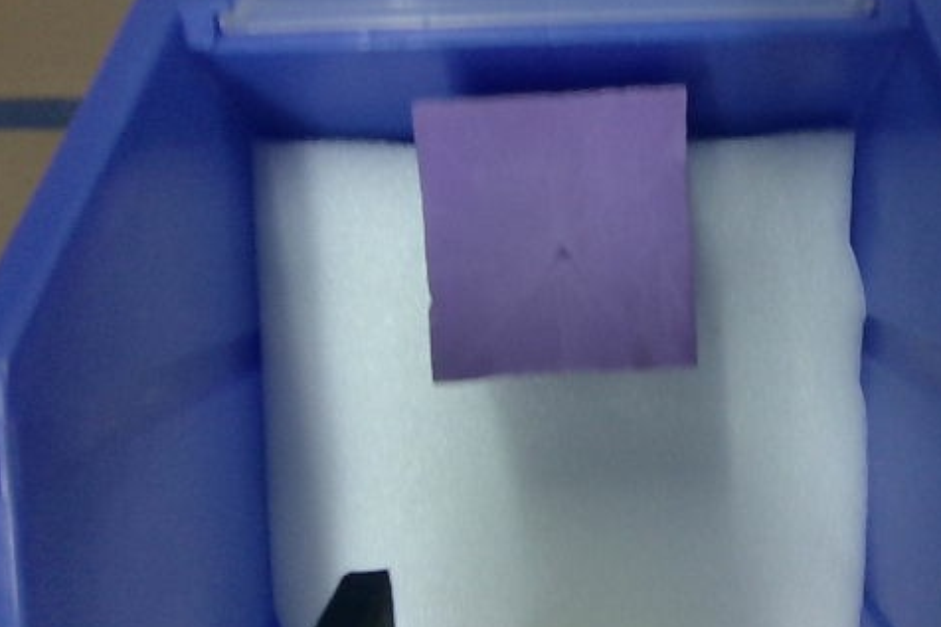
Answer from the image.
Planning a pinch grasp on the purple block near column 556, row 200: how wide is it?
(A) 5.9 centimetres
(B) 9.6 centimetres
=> A
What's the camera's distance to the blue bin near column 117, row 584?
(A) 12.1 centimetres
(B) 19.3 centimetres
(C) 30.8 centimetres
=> B
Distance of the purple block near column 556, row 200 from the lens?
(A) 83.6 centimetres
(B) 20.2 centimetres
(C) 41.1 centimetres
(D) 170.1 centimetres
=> B
